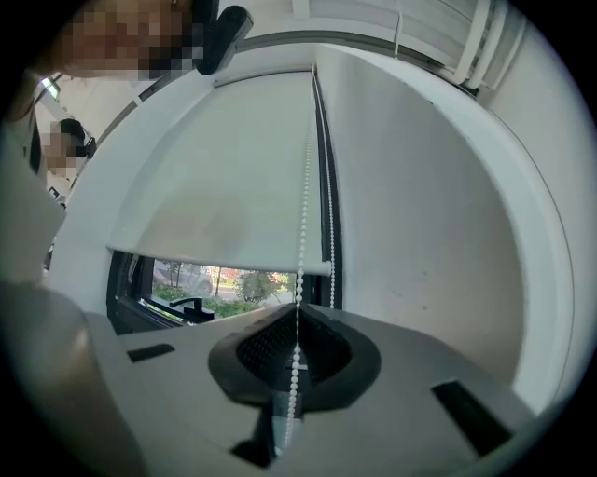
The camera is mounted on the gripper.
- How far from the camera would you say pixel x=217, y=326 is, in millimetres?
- 63 mm.
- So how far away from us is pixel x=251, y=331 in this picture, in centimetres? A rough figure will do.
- 6 cm.
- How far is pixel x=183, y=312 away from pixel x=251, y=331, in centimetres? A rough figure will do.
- 48 cm.
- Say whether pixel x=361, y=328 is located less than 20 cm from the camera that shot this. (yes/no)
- Yes.
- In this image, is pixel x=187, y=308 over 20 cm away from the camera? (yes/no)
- Yes.
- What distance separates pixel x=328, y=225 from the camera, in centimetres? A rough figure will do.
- 26 cm.
